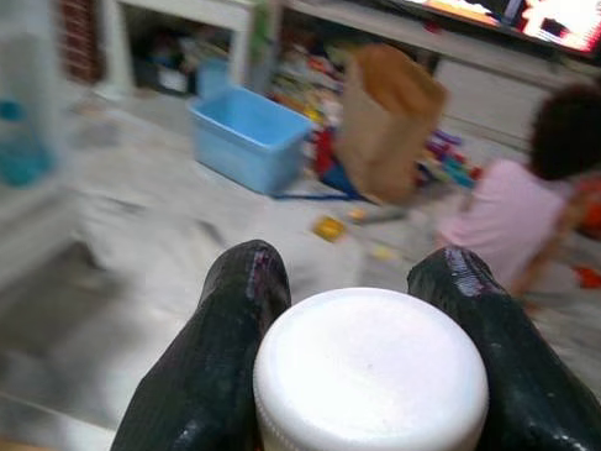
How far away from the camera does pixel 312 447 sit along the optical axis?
55 millimetres

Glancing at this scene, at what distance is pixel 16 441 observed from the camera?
0.813 meters

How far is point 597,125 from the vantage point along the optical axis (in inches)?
38.24

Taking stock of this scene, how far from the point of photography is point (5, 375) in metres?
0.883

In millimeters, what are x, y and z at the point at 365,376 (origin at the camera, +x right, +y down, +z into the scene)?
(8, 18, 60)

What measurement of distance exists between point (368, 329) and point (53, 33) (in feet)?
2.375

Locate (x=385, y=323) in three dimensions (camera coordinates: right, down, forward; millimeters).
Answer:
(11, 13, 67)

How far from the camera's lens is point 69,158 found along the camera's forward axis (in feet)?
2.624

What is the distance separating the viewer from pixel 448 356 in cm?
6.3

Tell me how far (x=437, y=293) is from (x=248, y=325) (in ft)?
0.107

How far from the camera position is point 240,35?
149.1 centimetres

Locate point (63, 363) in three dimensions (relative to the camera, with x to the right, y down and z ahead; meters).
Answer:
(-0.436, 0.255, 0.913)

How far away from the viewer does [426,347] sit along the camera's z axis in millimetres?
64

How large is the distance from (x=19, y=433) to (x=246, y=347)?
37.33 inches

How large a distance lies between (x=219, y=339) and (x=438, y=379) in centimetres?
2.9

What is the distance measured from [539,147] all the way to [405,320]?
1125 millimetres

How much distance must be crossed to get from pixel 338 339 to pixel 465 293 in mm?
25

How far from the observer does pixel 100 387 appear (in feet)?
2.930
